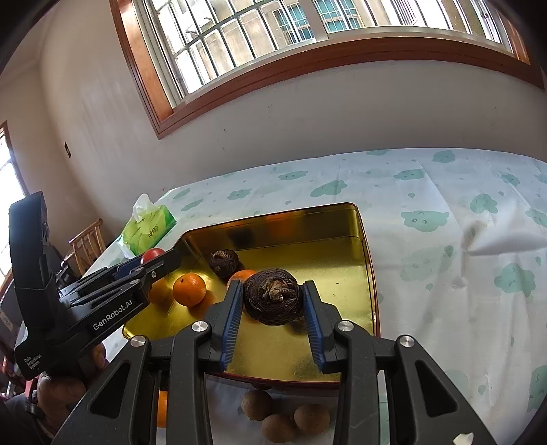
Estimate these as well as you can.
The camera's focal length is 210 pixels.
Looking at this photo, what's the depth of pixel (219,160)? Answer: Approximately 0.761 m.
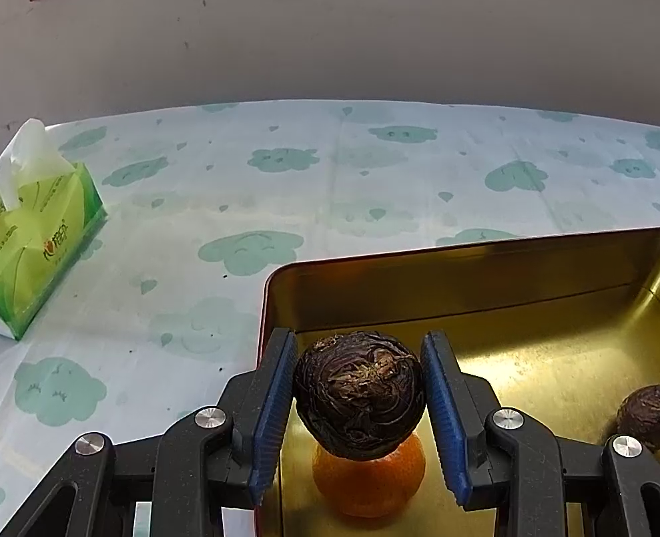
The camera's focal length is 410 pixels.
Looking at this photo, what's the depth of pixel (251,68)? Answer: Approximately 0.559 m.
